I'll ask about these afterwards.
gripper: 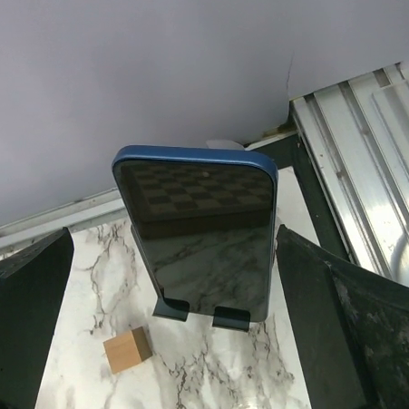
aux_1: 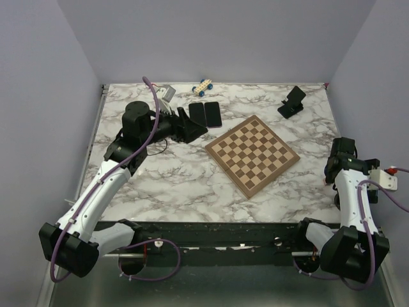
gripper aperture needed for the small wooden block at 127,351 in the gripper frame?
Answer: about 3.2 cm
